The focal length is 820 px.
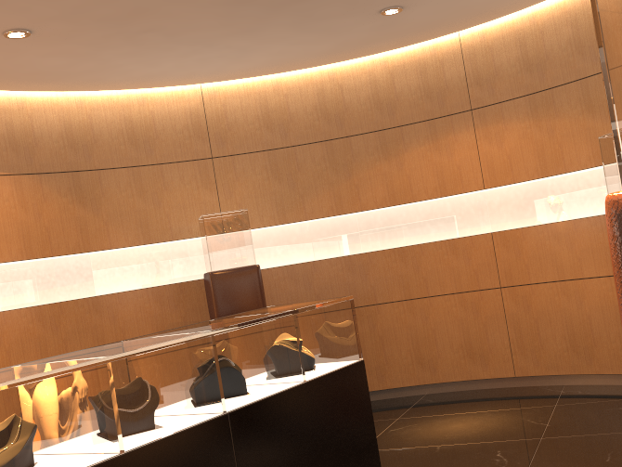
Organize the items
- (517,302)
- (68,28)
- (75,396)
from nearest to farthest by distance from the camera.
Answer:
(75,396) < (68,28) < (517,302)

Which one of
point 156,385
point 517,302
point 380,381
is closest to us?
point 156,385

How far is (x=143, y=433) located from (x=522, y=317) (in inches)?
193

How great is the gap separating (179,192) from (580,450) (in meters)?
4.46

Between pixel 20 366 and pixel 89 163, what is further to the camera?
pixel 89 163

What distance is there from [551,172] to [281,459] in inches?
165

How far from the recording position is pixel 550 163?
711 centimetres

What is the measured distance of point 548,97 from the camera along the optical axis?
7075 millimetres

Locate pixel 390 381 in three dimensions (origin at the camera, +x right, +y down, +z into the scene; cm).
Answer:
(77, 144, 798)

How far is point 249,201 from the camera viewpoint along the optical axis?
810cm

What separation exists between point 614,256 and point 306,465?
296 centimetres

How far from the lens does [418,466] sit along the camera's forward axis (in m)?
5.42

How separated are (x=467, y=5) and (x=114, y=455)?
4.89m

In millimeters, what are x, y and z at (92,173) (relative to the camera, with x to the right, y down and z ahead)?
(-2007, -554, 7652)

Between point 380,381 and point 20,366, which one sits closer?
point 20,366

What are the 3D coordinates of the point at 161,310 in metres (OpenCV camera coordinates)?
(-1.41, 0.73, 7.81)

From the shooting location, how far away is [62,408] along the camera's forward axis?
2.96 metres

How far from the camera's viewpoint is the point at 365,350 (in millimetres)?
8026

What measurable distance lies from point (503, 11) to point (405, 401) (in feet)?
12.0

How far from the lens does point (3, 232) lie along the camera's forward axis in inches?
279

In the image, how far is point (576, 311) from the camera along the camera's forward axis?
23.2 feet

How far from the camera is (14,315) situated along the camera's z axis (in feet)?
23.1

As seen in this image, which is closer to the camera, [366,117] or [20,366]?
[20,366]
